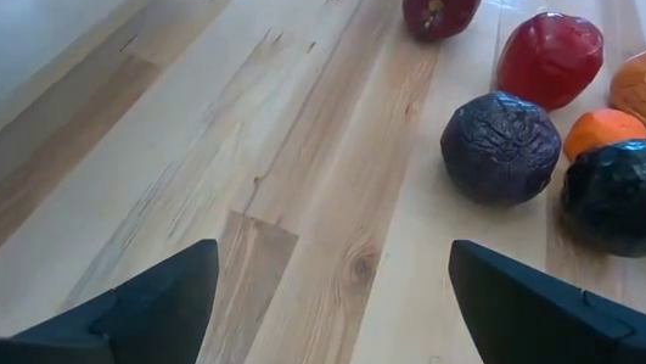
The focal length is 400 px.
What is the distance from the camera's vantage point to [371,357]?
0.184 m

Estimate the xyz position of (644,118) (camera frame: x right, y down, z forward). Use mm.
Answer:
(230, -45, 292)

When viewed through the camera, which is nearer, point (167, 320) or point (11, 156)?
point (167, 320)

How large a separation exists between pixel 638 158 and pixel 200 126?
0.800ft

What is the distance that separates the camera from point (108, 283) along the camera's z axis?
0.184 metres

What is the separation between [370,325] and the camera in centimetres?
19.2

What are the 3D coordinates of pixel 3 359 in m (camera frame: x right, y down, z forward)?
(-0.031, 0.017, 0.037)

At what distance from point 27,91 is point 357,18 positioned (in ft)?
0.828

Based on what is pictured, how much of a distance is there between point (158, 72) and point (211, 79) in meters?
0.037

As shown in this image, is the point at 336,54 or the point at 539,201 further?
the point at 336,54

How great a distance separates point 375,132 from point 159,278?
0.209 m

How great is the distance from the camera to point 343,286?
0.662ft

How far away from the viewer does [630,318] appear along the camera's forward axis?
66 mm

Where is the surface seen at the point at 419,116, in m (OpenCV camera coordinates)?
(0.067, -0.046, 0.283)

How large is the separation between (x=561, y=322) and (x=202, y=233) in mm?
174

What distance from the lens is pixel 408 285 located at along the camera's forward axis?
0.208 m

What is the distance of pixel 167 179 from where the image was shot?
0.731ft

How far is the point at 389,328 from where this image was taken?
193mm

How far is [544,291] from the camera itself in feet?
0.248

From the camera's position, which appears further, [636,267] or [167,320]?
[636,267]

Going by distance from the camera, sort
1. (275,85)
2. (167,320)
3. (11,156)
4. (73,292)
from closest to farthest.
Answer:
1. (167,320)
2. (73,292)
3. (11,156)
4. (275,85)

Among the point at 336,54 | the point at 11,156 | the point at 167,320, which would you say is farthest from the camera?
the point at 336,54

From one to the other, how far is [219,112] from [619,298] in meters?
0.259
